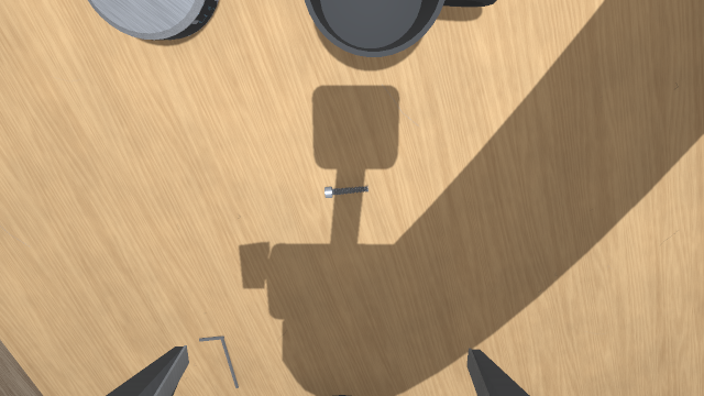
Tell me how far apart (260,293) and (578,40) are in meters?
0.333

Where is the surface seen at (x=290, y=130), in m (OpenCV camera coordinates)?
(-0.049, -0.054, 0.328)

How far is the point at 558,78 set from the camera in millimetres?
310

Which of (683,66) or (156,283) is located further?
(156,283)

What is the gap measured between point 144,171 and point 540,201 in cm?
33.2

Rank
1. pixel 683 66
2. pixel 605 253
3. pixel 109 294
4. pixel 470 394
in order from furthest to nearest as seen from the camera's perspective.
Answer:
pixel 470 394 → pixel 109 294 → pixel 605 253 → pixel 683 66

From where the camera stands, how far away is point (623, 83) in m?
0.310

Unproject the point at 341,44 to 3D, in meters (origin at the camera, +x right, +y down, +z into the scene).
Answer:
(-0.006, -0.085, 0.229)

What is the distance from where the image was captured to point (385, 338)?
400mm

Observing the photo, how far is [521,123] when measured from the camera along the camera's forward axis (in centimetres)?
32.3

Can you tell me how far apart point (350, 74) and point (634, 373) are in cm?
40.2

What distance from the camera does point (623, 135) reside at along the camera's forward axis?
12.78 inches

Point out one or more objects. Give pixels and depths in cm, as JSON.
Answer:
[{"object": "bolt", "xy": [347, 190], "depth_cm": 33.8}, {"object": "hex key", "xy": [227, 354], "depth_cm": 40.7}]

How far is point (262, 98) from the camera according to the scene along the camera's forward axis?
0.319m

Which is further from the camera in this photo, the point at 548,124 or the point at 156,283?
the point at 156,283

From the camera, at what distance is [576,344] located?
1.308ft

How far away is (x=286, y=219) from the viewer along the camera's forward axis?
0.356 m

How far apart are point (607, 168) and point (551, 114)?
0.224 feet
